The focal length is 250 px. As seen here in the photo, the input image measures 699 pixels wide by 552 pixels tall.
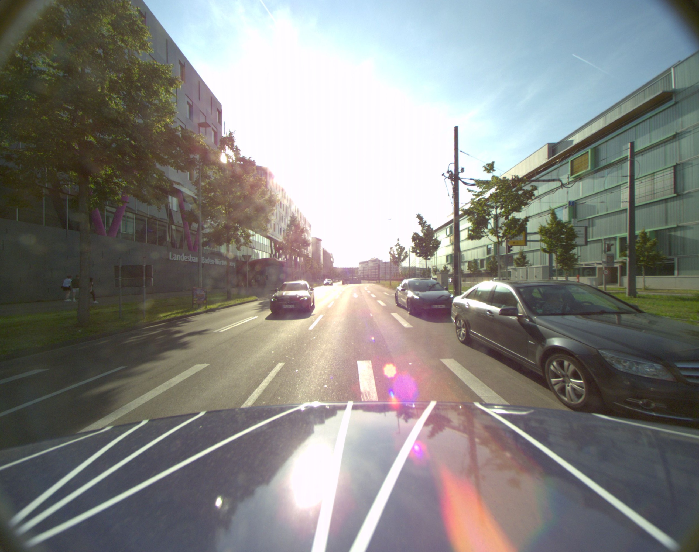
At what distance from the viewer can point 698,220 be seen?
26.9 meters

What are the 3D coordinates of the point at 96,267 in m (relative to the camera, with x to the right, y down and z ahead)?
(-19.63, -0.88, 18.96)

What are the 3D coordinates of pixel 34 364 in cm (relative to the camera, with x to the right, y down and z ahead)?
(-696, 188, 540)

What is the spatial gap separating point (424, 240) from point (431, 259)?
1688 millimetres

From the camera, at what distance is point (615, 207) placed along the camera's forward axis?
1392 inches

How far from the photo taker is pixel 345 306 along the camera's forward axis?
14653 millimetres

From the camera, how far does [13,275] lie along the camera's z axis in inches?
565

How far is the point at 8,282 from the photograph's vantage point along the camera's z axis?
14.2m

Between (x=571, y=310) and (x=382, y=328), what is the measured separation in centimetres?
475

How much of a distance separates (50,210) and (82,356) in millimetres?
20278

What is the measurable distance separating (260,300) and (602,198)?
1991 inches

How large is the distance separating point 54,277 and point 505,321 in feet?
83.4

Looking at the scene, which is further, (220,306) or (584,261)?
(584,261)

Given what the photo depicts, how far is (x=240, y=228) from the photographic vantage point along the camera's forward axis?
18792mm

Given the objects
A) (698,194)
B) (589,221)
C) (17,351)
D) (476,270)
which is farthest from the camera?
(476,270)

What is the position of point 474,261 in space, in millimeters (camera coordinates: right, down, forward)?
(33416, -4605, 66284)

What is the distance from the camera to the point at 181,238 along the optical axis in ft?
98.8

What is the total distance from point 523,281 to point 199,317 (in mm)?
26742

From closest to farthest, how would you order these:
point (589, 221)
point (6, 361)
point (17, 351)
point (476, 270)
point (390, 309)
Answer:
point (6, 361)
point (17, 351)
point (390, 309)
point (589, 221)
point (476, 270)

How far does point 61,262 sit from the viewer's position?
16696 millimetres

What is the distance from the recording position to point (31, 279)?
1513 centimetres

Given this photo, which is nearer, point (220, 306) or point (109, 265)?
point (220, 306)

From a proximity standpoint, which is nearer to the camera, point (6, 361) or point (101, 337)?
point (6, 361)
